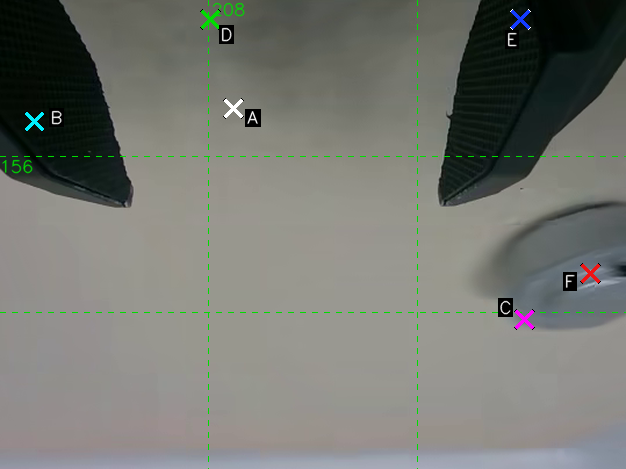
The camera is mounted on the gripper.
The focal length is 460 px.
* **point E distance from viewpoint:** 0.06 meters
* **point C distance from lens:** 0.24 meters
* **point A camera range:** 0.15 meters
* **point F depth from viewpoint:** 0.20 meters
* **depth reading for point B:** 0.07 meters
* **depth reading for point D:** 0.12 meters
